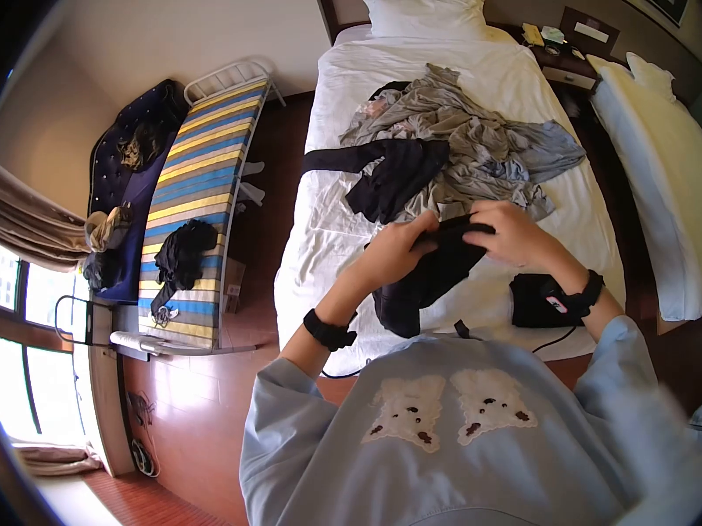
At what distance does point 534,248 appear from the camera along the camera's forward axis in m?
0.262

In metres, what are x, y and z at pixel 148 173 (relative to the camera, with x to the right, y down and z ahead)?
(-1.506, -0.638, 1.479)

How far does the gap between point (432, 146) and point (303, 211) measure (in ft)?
1.615

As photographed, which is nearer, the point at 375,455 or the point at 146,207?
the point at 375,455

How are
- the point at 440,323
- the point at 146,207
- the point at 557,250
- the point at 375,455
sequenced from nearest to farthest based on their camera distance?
the point at 375,455 < the point at 557,250 < the point at 440,323 < the point at 146,207

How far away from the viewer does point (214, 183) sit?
131.6 centimetres

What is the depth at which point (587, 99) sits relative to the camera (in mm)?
1105

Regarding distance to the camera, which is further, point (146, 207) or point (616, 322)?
point (146, 207)

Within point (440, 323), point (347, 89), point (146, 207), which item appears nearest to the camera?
point (440, 323)

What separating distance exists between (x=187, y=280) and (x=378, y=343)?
99.7 centimetres

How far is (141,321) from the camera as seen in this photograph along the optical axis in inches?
50.92

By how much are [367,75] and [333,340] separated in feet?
3.995

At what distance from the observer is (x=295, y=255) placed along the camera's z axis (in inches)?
34.91

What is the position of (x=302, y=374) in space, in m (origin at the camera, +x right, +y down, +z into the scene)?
(-0.060, 0.133, 0.301)

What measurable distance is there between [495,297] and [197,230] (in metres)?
1.335

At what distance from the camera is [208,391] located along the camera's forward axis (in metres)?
1.499

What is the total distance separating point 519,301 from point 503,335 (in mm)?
117

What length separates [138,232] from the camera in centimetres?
135.2

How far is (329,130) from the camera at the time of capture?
3.277ft

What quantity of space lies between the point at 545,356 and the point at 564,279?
1.693 ft

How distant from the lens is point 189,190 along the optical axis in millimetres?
1363

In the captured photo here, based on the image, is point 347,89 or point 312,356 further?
point 347,89

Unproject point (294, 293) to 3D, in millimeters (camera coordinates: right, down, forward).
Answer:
(-179, 97, 830)
